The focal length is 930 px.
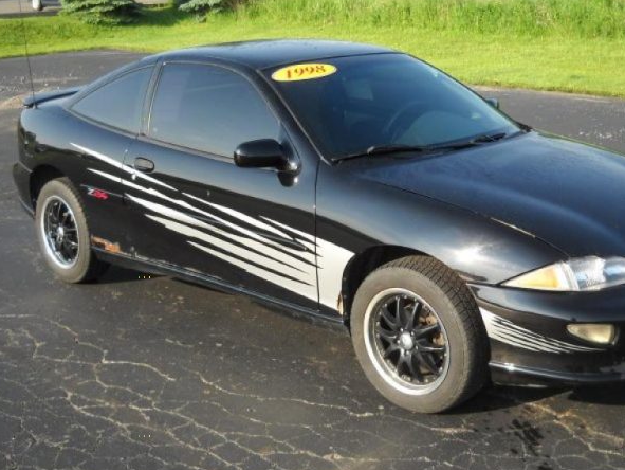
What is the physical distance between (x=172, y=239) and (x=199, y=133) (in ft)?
2.08

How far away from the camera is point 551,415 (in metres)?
4.25

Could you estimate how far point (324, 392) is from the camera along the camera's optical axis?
460 cm

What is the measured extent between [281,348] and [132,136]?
1614 mm

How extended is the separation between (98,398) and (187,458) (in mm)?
813

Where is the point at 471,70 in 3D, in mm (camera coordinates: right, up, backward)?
(2729, 2830, -15845)

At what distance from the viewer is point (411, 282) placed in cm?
414

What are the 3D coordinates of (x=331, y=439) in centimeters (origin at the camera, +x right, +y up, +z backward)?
(8, -91, -412)

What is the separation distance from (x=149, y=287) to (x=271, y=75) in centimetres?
190

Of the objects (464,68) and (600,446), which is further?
(464,68)

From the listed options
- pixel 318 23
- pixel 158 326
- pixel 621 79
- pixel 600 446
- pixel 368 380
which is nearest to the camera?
pixel 600 446

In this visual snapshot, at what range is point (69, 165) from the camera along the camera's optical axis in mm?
6091

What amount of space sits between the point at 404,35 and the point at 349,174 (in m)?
16.9

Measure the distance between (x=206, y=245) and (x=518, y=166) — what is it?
176 centimetres

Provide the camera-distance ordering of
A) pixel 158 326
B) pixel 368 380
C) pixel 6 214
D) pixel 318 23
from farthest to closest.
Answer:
pixel 318 23 → pixel 6 214 → pixel 158 326 → pixel 368 380

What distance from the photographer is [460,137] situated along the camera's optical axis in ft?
16.6

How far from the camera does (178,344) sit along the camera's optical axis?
5277 millimetres

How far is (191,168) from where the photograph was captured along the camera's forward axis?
5.19 m

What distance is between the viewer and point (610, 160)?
197 inches

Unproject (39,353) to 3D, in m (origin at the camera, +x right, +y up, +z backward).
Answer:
(-1.51, -0.65, -5.23)

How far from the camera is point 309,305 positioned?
15.5 ft

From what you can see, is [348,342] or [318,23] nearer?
[348,342]

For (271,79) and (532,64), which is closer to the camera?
(271,79)
